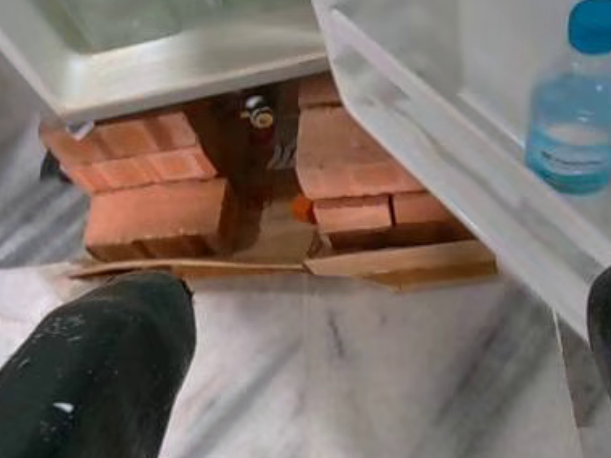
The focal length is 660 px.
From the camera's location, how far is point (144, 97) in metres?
0.815

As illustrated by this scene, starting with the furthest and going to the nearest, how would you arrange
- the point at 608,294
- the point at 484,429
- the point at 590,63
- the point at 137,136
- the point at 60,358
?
1. the point at 137,136
2. the point at 484,429
3. the point at 590,63
4. the point at 608,294
5. the point at 60,358

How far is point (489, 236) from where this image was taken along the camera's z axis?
510 mm

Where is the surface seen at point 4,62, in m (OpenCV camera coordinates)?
(-0.336, -0.185, 0.774)

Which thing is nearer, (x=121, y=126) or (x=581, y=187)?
(x=581, y=187)

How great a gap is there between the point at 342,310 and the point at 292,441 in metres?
0.180

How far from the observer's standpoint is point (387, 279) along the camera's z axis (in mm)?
862

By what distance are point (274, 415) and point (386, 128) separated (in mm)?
408

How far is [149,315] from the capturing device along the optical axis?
84mm

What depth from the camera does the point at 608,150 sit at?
37.8 cm

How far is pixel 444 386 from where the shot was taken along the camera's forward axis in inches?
30.95

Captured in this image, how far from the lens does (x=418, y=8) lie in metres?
0.567

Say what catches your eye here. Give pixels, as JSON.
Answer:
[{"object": "small water bottle", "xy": [577, 104]}]

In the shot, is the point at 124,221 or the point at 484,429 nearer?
the point at 484,429

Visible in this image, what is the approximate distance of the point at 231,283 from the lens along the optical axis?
925mm

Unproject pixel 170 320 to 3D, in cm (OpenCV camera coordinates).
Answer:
(-1.9, 1.3, 9.1)

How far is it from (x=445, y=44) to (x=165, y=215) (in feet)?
1.651

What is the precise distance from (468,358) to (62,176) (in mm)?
727
